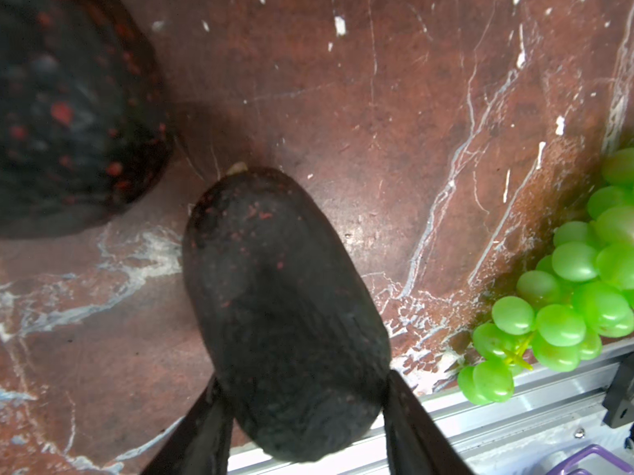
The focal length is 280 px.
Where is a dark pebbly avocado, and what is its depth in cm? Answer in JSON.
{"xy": [286, 316], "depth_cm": 6.9}
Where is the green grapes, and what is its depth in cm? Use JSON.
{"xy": [613, 261], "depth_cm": 11.9}
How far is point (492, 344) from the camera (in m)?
0.15
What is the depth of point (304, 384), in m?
0.07
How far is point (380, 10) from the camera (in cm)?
9.6
